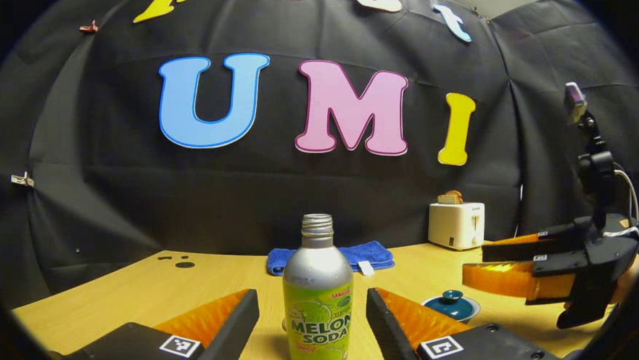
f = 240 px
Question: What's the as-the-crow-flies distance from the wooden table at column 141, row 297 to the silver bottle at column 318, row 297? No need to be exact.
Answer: 355 mm

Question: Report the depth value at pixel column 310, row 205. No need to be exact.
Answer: 648 mm

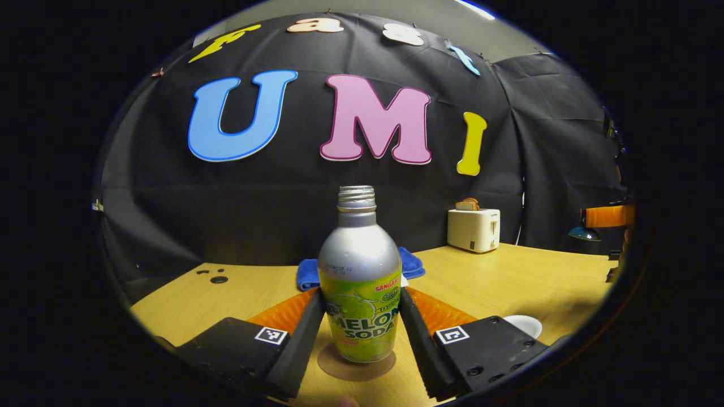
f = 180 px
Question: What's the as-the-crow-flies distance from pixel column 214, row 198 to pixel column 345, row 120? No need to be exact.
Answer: 464 mm

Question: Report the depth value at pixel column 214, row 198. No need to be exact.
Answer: 393 mm

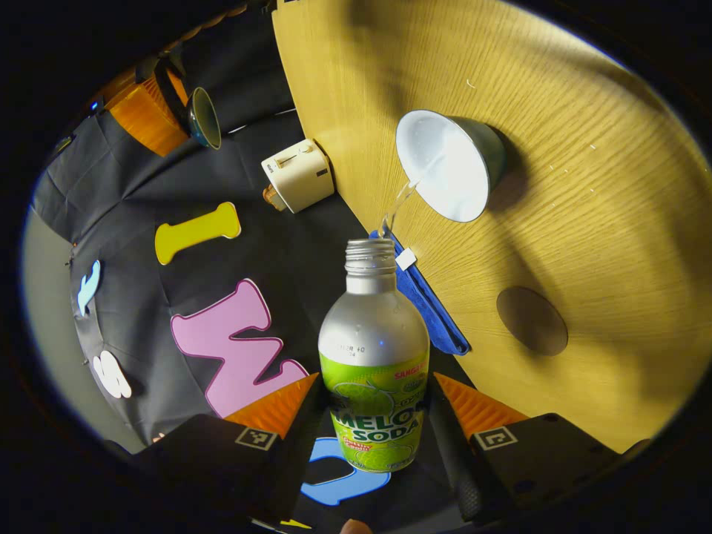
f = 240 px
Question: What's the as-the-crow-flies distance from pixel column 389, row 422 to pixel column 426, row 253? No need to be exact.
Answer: 309 mm

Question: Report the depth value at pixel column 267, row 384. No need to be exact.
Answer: 481 mm

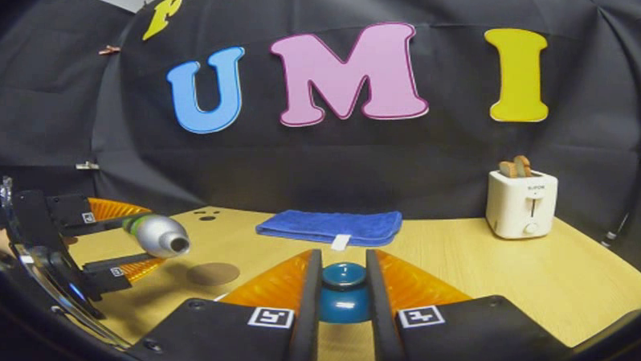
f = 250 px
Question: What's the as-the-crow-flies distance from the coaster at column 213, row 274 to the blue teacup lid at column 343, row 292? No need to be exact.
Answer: 362 mm

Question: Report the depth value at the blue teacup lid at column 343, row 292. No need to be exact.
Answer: 116 mm

